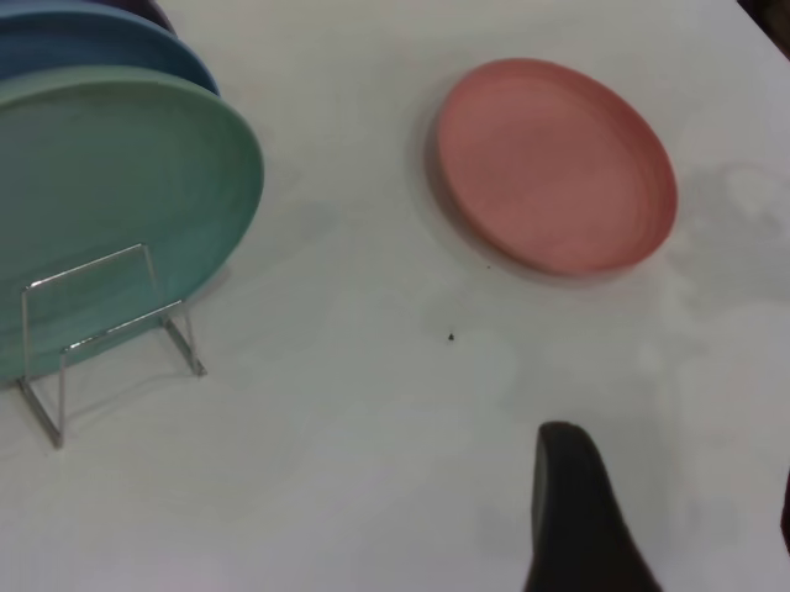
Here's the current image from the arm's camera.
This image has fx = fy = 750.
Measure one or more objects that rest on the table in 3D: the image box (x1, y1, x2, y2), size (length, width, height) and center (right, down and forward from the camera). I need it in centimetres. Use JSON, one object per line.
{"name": "pink plate", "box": [438, 59, 678, 276], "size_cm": [19.6, 19.0, 1.7], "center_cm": [12.8, -10.5, 60.3]}

